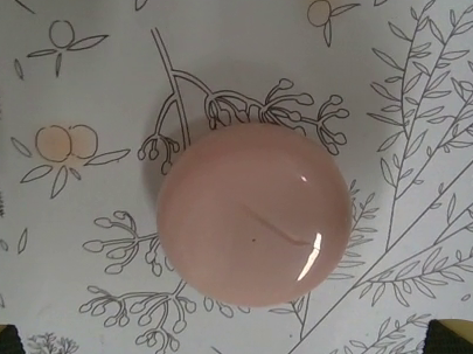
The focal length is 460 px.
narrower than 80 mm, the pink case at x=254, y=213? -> Yes.
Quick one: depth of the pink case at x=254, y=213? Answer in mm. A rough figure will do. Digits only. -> 112
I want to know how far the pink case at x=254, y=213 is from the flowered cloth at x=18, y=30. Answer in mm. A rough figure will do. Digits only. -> 74
